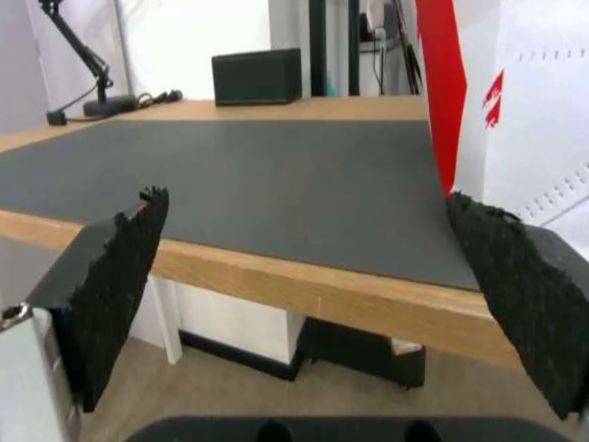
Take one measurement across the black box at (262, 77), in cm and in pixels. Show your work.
True span ≈ 22.4 cm
Edges: (214, 82), (301, 74)
Span in the image = √((301 - 214)² + (82 - 74)²) = 87 px
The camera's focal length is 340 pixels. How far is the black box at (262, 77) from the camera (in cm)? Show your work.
Depth = focal length · true span / span in the image = 340 · 22.4 / 87 = 87.5 cm
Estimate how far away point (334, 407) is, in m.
1.116
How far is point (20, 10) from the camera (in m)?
1.182
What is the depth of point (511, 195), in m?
0.201
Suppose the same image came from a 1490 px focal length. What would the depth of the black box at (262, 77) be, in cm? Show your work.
Depth = focal length · true span / span in the image = 1490 · 22.4 / 87 = 383.6 cm
